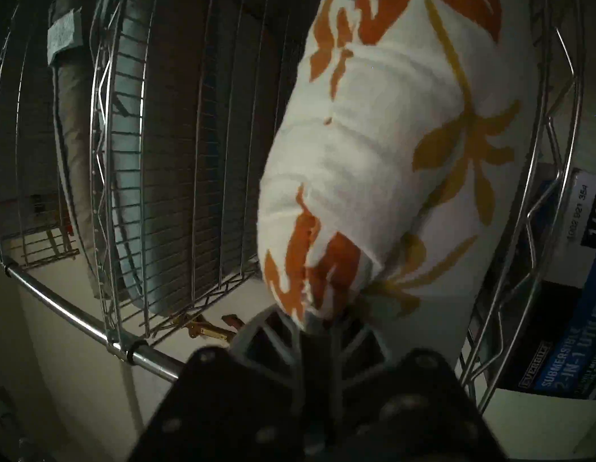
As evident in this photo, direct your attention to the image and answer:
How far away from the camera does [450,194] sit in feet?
0.30

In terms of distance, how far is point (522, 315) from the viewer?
0.502ft

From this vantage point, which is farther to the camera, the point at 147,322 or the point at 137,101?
the point at 147,322

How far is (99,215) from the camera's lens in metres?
0.27

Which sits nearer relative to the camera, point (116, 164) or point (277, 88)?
point (116, 164)

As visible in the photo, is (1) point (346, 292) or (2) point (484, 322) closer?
(1) point (346, 292)

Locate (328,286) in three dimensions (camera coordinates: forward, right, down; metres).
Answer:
(0.090, 0.010, 0.018)

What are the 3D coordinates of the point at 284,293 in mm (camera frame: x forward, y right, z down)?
(94, -5, 21)

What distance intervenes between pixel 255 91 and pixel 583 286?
1.767ft

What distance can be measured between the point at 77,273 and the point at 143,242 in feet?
3.87

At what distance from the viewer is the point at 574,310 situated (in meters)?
0.17

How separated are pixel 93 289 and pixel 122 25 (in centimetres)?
39.2

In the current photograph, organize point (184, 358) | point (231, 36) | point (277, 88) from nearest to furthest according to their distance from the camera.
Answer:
point (231, 36)
point (277, 88)
point (184, 358)

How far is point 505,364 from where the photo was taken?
6.37 inches

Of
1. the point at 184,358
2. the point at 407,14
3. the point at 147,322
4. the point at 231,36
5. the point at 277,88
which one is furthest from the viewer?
the point at 184,358

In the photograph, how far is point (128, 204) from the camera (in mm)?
306

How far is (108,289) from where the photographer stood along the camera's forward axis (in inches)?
11.55

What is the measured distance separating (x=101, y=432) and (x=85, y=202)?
6.688 feet

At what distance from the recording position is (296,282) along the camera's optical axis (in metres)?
0.09

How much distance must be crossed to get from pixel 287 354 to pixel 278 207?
0.156ft

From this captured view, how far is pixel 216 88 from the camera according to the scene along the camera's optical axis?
15.71 inches

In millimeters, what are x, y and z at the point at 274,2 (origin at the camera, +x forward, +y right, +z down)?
(484, -51, -446)

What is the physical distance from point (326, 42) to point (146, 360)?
35.3cm
